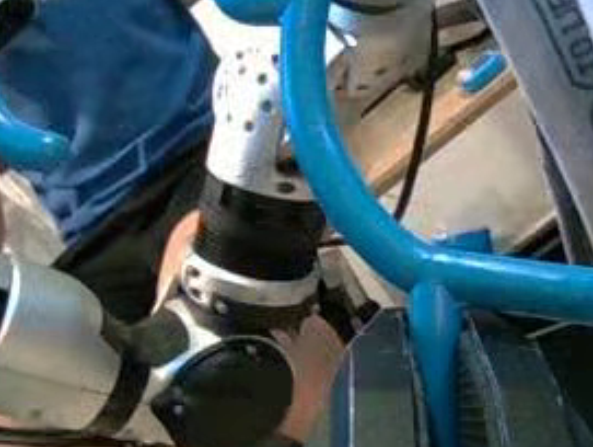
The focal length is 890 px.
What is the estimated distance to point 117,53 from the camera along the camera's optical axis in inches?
40.34

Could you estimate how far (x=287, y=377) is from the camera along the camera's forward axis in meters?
0.402

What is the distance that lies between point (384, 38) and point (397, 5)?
2.2 centimetres

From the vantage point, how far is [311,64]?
4.27 inches

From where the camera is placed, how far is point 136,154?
104.9 centimetres

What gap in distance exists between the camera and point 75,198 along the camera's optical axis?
1.068 metres

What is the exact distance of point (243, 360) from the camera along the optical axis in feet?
1.268

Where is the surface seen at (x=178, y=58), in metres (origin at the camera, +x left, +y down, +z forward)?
(0.136, -0.196, 1.042)

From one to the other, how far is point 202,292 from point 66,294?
0.207 feet

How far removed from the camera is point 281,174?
1.244 feet

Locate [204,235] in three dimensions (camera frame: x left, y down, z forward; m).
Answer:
(0.040, 0.004, 0.399)

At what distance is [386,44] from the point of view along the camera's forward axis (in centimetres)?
34.3

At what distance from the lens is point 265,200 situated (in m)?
0.383

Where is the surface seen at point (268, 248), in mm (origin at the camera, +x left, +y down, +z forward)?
(12, 10, 392)
